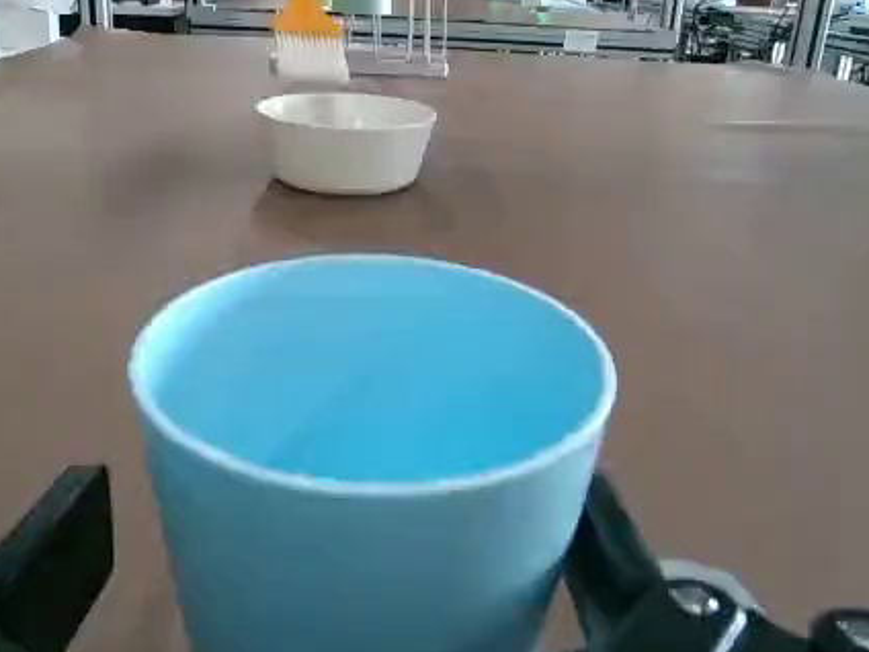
Q: In this image, how far are the gripper's fingertips from the blue cup at (349, 591) in cm? No need to be exact. Just the number.
A: 5
